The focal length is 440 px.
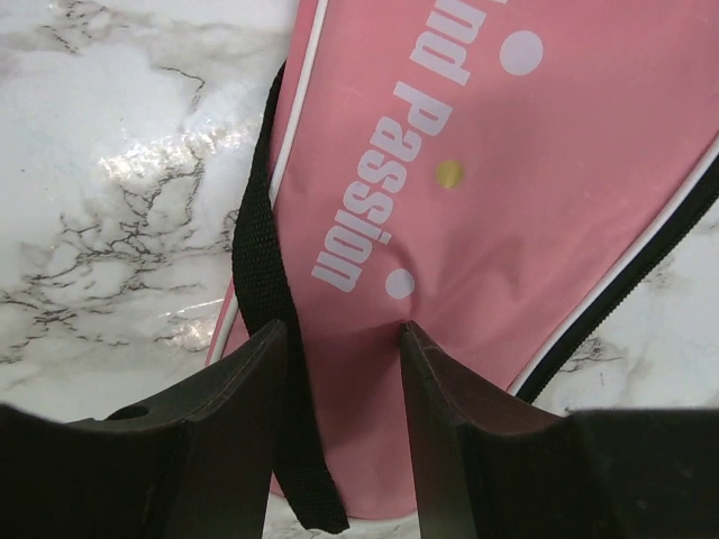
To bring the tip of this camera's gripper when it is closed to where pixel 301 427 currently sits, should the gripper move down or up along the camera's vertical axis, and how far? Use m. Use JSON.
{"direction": "down", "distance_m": 0.037}

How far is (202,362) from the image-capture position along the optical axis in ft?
0.57

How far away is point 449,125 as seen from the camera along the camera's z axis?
13.9 cm

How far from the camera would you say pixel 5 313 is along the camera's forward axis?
16.3 cm

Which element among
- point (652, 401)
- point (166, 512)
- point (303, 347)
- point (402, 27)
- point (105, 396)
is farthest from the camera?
point (652, 401)

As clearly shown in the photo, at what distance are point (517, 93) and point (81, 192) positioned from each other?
0.15m

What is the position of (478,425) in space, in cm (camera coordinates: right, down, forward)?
(1.7, 2.2, 6.4)

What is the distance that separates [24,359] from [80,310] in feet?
0.10

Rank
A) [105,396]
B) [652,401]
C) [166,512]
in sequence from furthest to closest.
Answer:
[652,401], [105,396], [166,512]

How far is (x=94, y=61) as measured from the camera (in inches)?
5.71

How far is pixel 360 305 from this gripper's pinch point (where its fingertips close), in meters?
0.01

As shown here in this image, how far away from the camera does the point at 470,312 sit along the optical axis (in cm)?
15.3

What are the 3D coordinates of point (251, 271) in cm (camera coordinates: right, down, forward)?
(-3.7, -0.1, 14.7)

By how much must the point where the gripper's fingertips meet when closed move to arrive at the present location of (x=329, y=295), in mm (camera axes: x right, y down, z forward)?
(-5, -12, 0)

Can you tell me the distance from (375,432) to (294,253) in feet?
0.24

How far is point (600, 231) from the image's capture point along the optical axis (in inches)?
5.83

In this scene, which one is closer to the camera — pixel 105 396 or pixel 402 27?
pixel 402 27

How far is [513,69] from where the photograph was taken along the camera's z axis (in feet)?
0.44

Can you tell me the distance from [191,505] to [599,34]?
163mm

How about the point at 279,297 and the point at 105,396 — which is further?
the point at 105,396

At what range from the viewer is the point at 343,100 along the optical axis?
13.6 centimetres

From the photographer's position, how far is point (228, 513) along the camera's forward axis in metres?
0.09

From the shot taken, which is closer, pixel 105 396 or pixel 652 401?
pixel 105 396

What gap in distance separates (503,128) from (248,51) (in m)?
0.09

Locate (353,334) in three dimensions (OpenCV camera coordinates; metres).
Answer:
(-0.003, 0.021, 0.153)

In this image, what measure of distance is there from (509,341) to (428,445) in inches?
2.95

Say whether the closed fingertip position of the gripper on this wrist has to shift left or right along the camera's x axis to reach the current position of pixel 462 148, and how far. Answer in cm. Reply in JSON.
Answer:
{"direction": "right", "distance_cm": 3.8}
